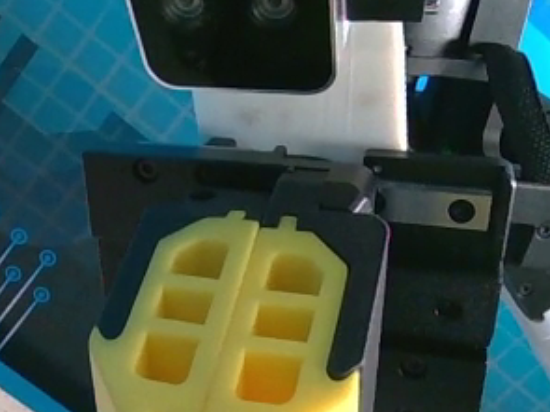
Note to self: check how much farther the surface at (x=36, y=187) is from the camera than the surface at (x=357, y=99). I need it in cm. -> approximately 53.4 cm
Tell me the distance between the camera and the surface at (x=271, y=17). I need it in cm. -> approximately 14.6 cm
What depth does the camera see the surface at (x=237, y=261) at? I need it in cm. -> approximately 14.2 cm
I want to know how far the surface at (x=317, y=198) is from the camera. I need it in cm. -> approximately 15.4 cm
